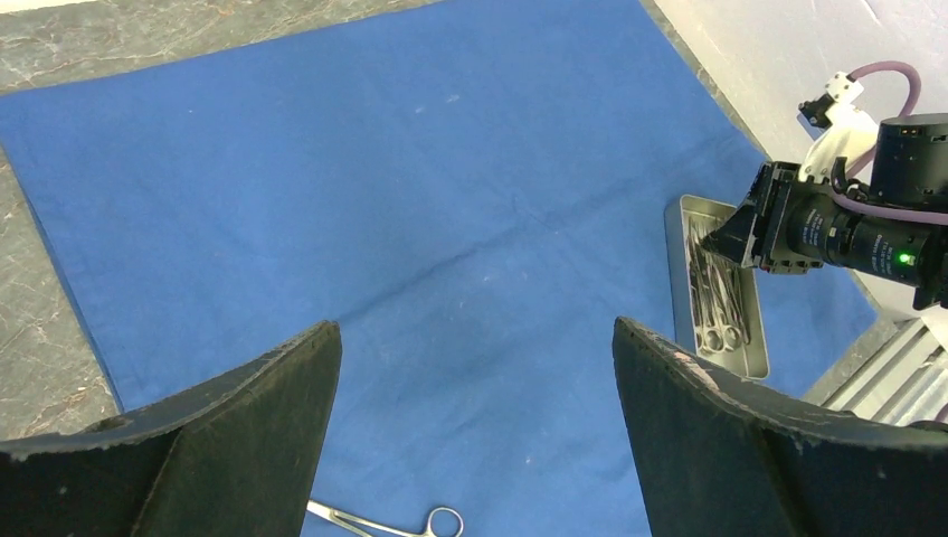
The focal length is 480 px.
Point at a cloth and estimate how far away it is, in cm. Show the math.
Location: (403, 173)
Endpoints: (57, 268), (667, 268)
Span in pixels = 667 - 57 = 610 px
Physical span ≈ 54.6 cm
Distance from the camera = focal length × physical span / span in pixels = 480 × 54.6 / 610 = 43.0 cm
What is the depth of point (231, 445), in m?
0.08
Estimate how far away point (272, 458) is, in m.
0.10
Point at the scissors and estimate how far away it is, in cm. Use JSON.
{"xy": [326, 514], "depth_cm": 35.5}
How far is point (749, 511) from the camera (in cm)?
7.3
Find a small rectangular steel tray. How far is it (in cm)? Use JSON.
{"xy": [745, 360], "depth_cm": 50.3}
